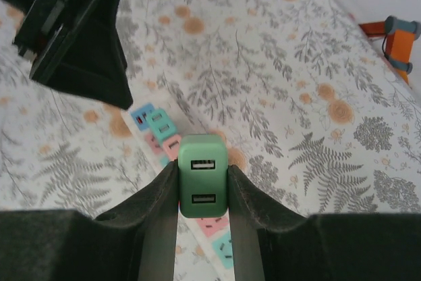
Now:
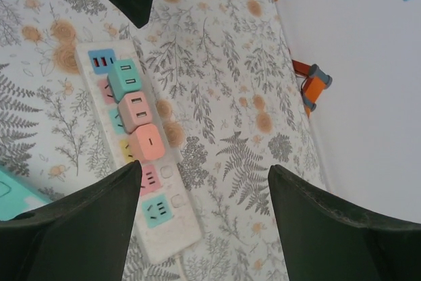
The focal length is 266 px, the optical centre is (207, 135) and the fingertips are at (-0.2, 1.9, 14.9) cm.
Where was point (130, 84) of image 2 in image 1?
[165, 131]
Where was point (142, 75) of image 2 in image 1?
[180, 117]
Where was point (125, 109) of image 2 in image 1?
[168, 156]
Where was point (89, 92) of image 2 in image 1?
[141, 148]
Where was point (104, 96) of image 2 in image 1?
[152, 149]
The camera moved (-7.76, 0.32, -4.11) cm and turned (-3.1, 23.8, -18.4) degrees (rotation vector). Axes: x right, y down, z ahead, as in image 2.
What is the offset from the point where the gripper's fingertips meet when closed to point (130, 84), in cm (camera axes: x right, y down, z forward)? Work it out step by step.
Match in image 1: (165, 131)
Lens distortion: small
With the camera's turn undone = (165, 131) rotated by (3.1, -23.8, 18.4) degrees = (44, 79)
Parallax in x = 44 - 130 = -86 px
Pixels from centre = 44 - 207 = -163 px
Depth = (focal length × move right - pixels from centre × move ahead) / parallax = (266 × (-7.76) - (-163) × (-4.11)) / (-86) = (-2064.16 - 669.93) / (-86) = -2734.09 / (-86) = 31.8 cm
Right of the camera = (x - centre x) × depth / focal length = (130 - 207) × 31.8 / 266 = -9.2 cm
Down from the camera = (y - centre y) × depth / focal length = (84 - 135) × 31.8 / 266 = -6.1 cm
From the fingertips = (right, down, depth) - fingertips = (-9.2, -6.1, 31.8) - (-0.2, 1.9, 14.9) = (-9.0, -8.0, 16.9) cm
Between the fingers? no
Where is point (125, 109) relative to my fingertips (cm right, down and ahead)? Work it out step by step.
Match in image 1: (168, 156)
Lens distortion: small
With the camera's turn undone = (168, 156) rotated by (3.1, -23.8, 18.4) degrees = (39, 108)
Parallax in x = 39 - 125 = -86 px
Pixels from centre = 39 - 207 = -168 px
Depth = (focal length × move right - pixels from centre × move ahead) / parallax = (266 × (-7.76) - (-168) × (-4.11)) / (-86) = (-2064.16 - 690.48) / (-86) = -2754.64 / (-86) = 32.0 cm
Right of the camera = (x - centre x) × depth / focal length = (125 - 207) × 32.0 / 266 = -9.9 cm
Down from the camera = (y - centre y) × depth / focal length = (109 - 135) × 32.0 / 266 = -3.1 cm
From the fingertips = (right, down, depth) - fingertips = (-9.9, -3.1, 32.0) - (-0.2, 1.9, 14.9) = (-9.7, -5.0, 17.1) cm
Between the fingers? no
